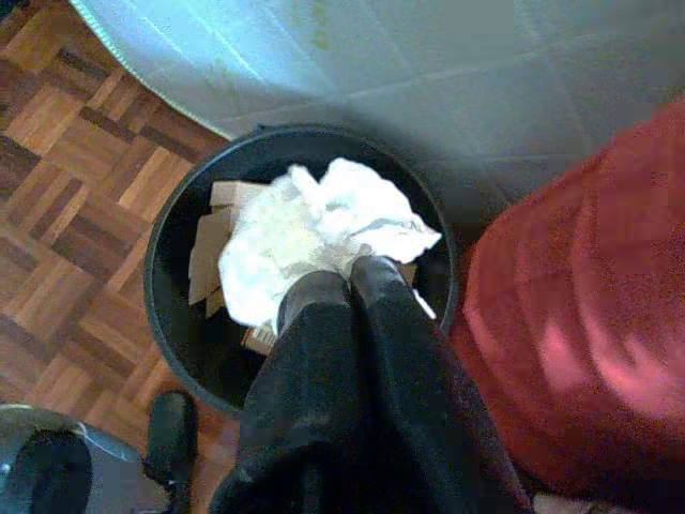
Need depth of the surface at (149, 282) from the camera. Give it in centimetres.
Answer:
38.4 centimetres
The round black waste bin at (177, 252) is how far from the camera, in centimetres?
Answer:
42.0 centimetres
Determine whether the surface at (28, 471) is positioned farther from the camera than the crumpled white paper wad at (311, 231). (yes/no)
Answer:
yes
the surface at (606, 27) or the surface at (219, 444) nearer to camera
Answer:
the surface at (606, 27)
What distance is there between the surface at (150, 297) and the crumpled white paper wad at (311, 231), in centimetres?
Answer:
31.6 centimetres
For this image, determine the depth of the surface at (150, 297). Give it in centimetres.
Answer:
38.1 centimetres
